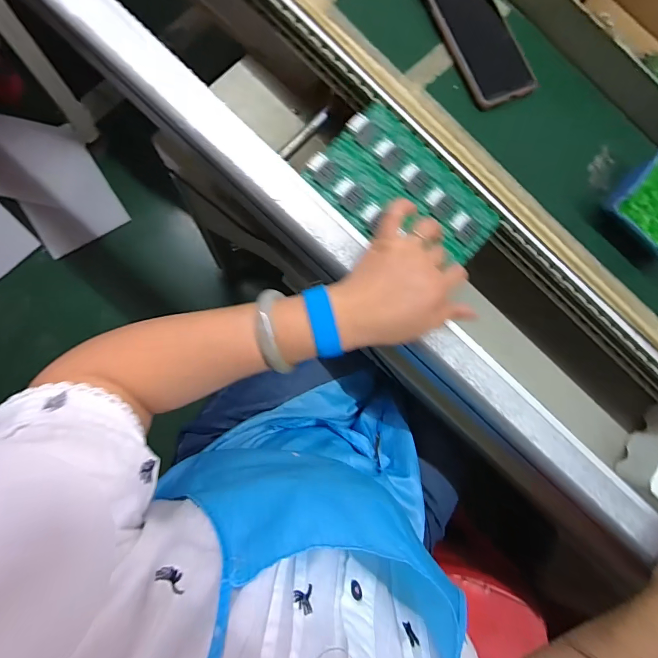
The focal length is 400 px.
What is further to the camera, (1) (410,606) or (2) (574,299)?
(2) (574,299)

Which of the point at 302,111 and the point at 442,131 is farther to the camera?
the point at 302,111

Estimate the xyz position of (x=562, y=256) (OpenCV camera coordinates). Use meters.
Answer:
(0.253, -0.079, 0.428)

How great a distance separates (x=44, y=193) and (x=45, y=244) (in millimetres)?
137

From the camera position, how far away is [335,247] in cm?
39.1

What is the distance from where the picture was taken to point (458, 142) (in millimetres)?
418

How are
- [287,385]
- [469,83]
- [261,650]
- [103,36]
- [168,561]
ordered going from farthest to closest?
[287,385]
[469,83]
[103,36]
[168,561]
[261,650]

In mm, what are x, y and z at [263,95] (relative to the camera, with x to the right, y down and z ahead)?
(-88, -311, 527)

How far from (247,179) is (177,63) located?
0.461ft

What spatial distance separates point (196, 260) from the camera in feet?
4.08

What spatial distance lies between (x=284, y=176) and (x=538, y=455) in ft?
1.25

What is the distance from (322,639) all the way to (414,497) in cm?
29.0

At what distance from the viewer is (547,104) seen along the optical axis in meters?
0.45

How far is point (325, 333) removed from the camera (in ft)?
1.02

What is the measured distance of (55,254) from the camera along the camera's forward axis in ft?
3.69

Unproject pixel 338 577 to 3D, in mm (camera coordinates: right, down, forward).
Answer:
(6, 160, 254)

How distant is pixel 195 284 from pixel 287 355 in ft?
3.50

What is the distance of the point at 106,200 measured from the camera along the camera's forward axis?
1130 millimetres

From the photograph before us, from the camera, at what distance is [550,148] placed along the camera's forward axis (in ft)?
1.47

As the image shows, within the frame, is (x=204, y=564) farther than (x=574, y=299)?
No

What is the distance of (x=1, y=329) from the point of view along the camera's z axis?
46.03 inches

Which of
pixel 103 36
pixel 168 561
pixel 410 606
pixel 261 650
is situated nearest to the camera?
pixel 261 650

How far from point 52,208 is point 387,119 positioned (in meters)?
1.07
